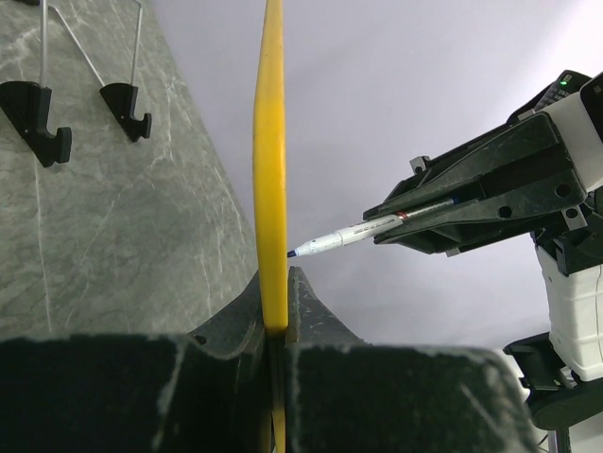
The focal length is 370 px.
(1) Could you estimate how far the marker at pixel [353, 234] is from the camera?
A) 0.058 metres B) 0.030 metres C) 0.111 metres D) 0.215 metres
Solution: D
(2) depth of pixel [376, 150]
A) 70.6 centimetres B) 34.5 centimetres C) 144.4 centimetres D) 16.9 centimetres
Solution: A
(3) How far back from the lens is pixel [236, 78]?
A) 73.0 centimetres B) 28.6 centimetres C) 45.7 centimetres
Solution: A
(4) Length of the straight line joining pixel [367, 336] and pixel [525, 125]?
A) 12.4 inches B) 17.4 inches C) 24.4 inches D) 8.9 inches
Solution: C
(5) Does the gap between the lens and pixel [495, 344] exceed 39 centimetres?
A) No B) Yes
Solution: B
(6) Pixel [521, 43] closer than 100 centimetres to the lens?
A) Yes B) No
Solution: A
